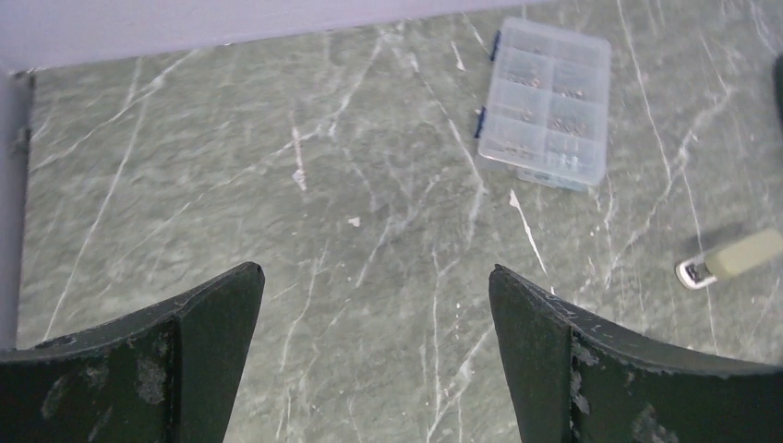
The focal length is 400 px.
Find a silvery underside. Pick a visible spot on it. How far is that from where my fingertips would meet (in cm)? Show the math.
Where the fingertips would meet: at (374, 270), depth ≈ 14.9 cm
Silvery underside: at (740, 258), depth ≈ 38.1 cm
Ahead = object depth - fingertip depth = 38.1 - 14.9 = 23.2 cm
Right of the fingertips ≈ 34.4 cm
Down from the fingertips ≈ 1.6 cm
Distance = √(ahead² + right² + down²) = √(23.2² + 34.4² + 1.6²) = 41.5 cm
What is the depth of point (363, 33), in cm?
51.9
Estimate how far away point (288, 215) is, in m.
0.420
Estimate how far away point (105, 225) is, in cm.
40.3
